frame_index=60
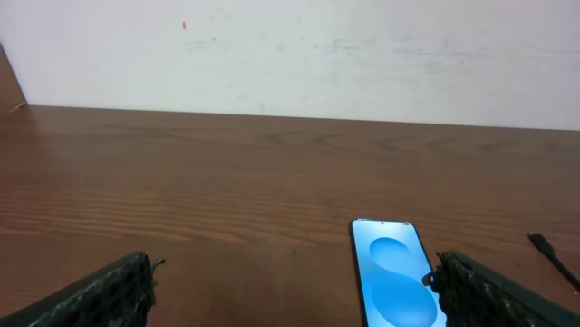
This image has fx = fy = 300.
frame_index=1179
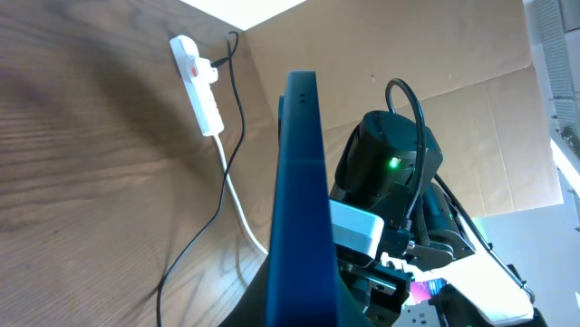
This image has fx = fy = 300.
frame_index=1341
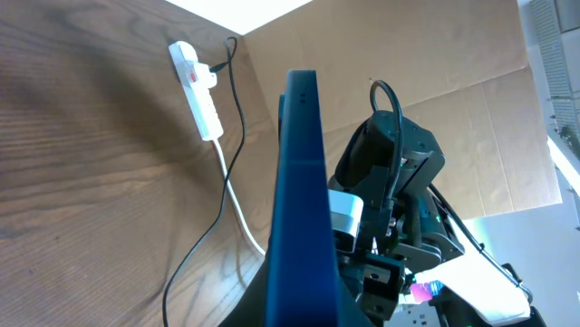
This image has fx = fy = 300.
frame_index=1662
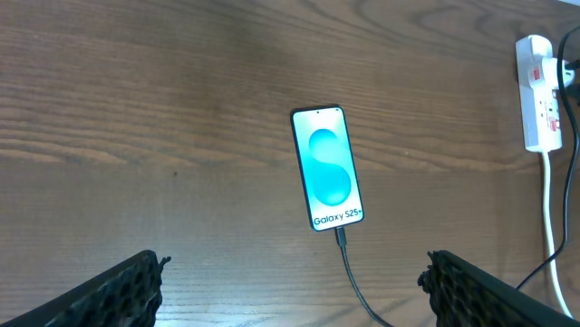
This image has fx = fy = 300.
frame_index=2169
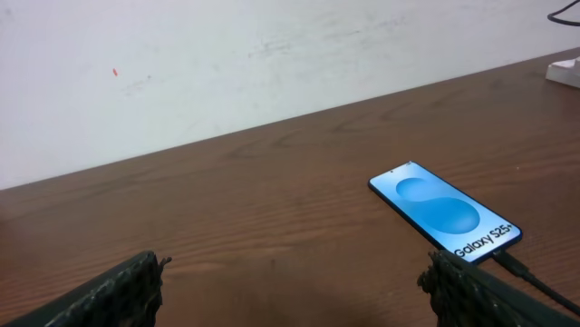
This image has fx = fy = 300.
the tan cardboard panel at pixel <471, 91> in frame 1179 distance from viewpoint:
83.0 centimetres
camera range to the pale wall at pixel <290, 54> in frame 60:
54.6 centimetres
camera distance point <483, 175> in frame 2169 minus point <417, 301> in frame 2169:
11.6 centimetres
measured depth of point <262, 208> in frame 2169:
38.7 centimetres
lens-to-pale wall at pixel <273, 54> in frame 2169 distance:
55.1 centimetres
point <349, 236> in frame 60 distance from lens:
33.2 centimetres
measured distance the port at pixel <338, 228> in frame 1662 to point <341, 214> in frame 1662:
1.8 centimetres
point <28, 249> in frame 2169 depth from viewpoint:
40.3 centimetres
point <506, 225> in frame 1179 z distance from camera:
276.3 centimetres
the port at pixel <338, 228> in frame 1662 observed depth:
38.5 centimetres
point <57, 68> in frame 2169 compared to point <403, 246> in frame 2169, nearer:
point <403, 246> in frame 2169
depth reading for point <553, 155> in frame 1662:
52.8 centimetres
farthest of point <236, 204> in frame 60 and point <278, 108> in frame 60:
point <278, 108> in frame 60
